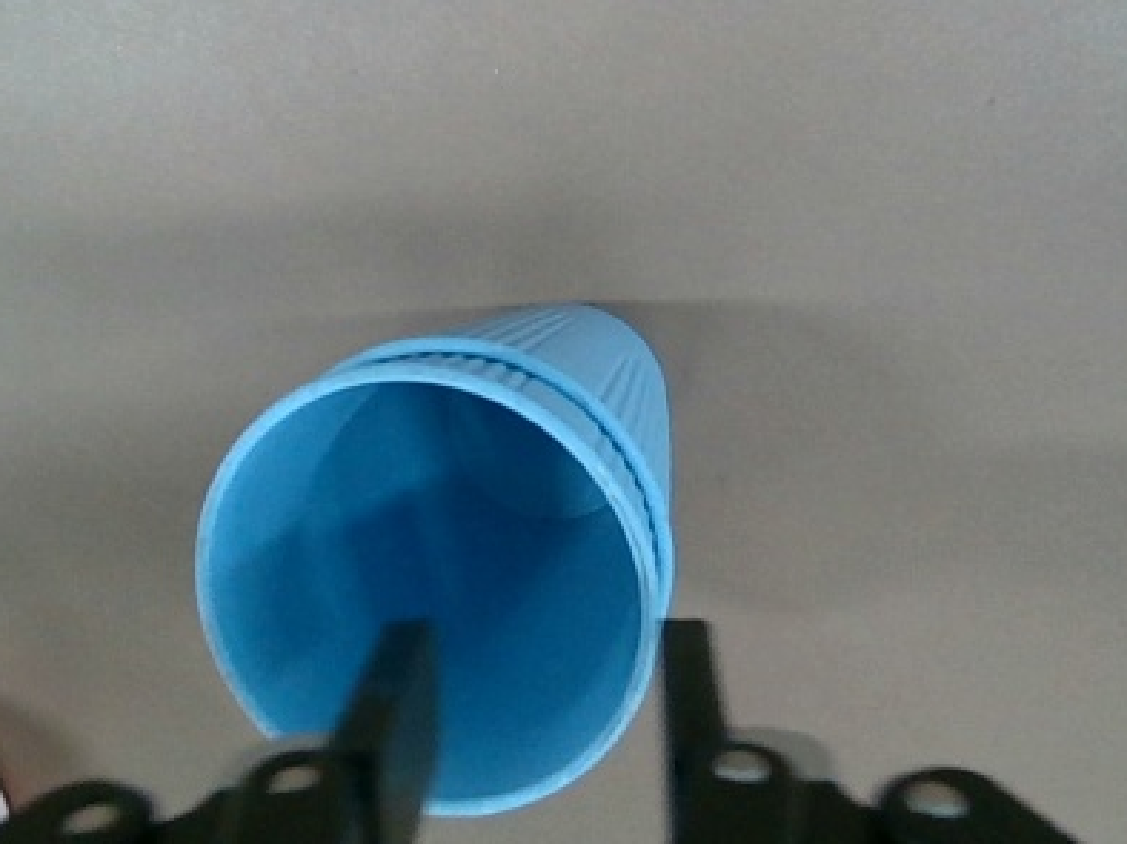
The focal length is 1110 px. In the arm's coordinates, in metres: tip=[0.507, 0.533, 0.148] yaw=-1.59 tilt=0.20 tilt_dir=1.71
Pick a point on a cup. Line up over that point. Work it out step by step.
Cup: at (467, 479)
Where the gripper would land: (678, 407)
Error right in the picture ≈ -0.056 m
Error up in the picture ≈ -0.017 m
Picture right, in the arm's axes = (cos(yaw), sin(yaw)) = (cos(-1.59), sin(-1.59)) = (-0.019, -1.000)
Picture up, in the arm's axes = (-sin(yaw), cos(yaw)) = (1.000, -0.019)
Move = error right * picture right + error up * picture up = -0.056 * (-0.019, -1.000) + (-0.017) * (1.000, -0.019) = (-0.016, 0.056) m
Goal = tip + move = (0.507, 0.533) + (-0.016, 0.056) = (0.491, 0.589) m
Length of the move = sqrt((-0.016)^2 + 0.056^2) = 0.058 m
Lined up already (within 0.02 m)? 0.058 >= 0.02, so no
